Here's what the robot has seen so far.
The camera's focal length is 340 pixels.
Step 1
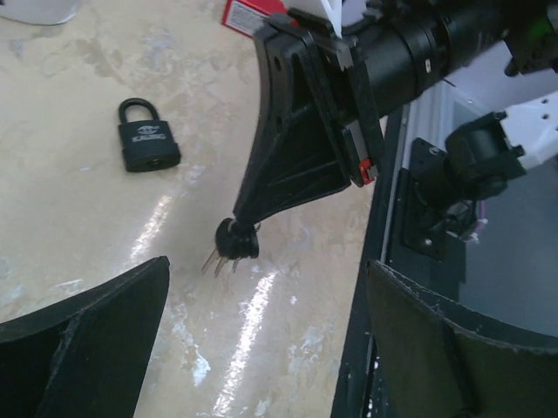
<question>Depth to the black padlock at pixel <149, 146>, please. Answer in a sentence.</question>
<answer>The depth is 0.345 metres.</answer>
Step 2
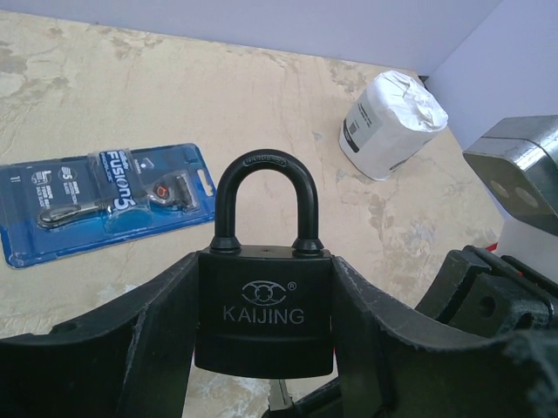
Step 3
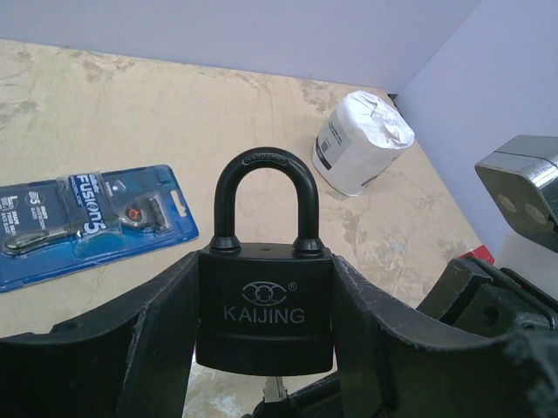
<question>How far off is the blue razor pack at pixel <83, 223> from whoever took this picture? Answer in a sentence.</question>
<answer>I'd estimate 0.308 metres.</answer>
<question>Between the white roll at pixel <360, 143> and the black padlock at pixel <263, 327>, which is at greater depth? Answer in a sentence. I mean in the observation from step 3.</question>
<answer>The white roll is further.</answer>
